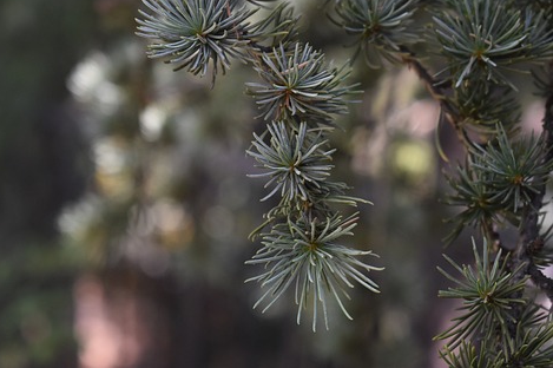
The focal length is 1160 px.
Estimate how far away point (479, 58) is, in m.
0.419
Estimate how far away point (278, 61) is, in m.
0.401
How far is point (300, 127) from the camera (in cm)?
39.7
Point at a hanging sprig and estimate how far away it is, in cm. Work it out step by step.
Pixel: (311, 264)
Opposite edges: (247, 262), (381, 268)
Apparent span = sqrt((381 - 247)**2 + (268 - 262)**2) = 134 px
Real span ~ 4.5 cm
Depth = focal length * real span / apparent span = 1160 * 4.5 / 134 = 39.0 cm
